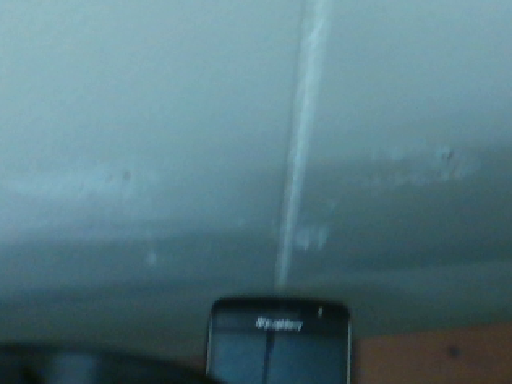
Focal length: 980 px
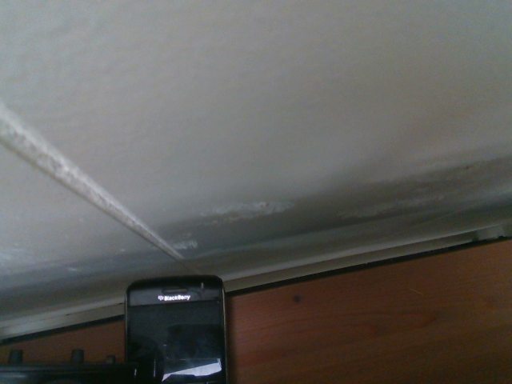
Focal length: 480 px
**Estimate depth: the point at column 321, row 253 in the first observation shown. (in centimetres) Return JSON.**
{"value_cm": 39.5}

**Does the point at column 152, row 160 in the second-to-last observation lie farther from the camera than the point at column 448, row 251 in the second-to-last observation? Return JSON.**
{"value": false}

